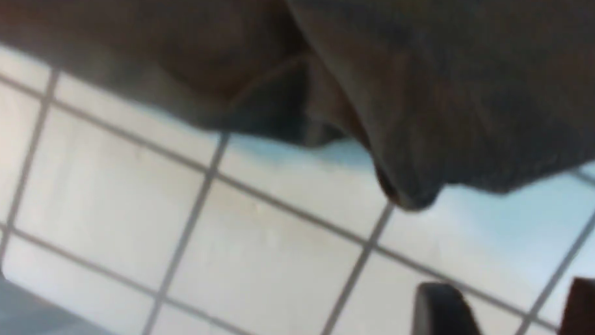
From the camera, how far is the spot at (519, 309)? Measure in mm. 164
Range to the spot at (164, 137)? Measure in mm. 165
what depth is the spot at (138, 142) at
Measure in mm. 166
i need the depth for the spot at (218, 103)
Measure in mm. 152
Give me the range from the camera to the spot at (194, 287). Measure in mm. 175
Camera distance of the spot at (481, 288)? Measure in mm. 164
